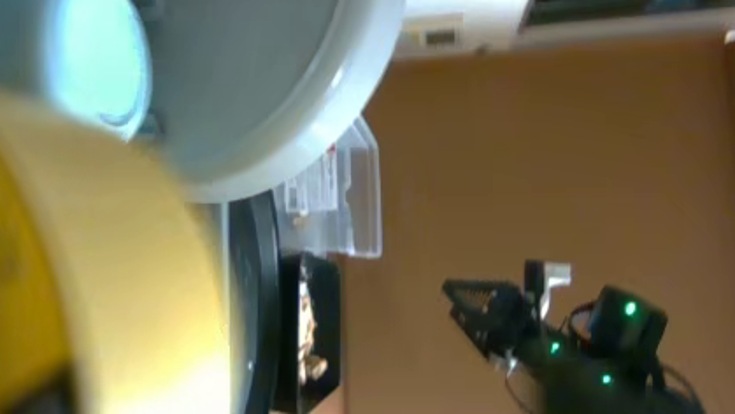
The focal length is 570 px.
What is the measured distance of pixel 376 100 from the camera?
1.249 meters

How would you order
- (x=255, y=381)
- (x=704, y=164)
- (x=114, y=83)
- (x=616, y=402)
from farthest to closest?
1. (x=704, y=164)
2. (x=255, y=381)
3. (x=114, y=83)
4. (x=616, y=402)

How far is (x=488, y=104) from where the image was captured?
1222 mm

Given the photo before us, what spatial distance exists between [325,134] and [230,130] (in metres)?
0.036

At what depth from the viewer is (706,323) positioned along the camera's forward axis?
1146 mm

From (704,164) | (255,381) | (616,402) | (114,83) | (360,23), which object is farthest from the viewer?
(704,164)

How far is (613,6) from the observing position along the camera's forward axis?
1.125 m

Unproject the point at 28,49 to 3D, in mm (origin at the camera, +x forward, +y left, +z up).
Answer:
(134, 85, 39)

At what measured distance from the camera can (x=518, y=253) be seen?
3.893 ft

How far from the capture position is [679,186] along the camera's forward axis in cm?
116.7

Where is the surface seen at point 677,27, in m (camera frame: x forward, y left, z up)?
(1.184, -0.633, 0.369)

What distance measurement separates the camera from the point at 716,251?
115.3 centimetres

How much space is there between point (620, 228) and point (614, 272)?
8.7 centimetres

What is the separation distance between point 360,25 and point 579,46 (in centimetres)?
114.4

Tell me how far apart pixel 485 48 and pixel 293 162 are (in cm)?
109.5

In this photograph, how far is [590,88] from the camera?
1.204 meters

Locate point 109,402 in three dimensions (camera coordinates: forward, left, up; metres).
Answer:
(0.084, 0.039, -0.029)

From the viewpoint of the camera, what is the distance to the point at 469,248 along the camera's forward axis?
1.198 m

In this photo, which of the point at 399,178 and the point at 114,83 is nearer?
the point at 114,83

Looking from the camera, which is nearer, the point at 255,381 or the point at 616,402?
the point at 616,402

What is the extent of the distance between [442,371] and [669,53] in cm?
79.8

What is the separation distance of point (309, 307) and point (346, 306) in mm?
402

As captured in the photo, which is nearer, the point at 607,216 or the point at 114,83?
the point at 114,83
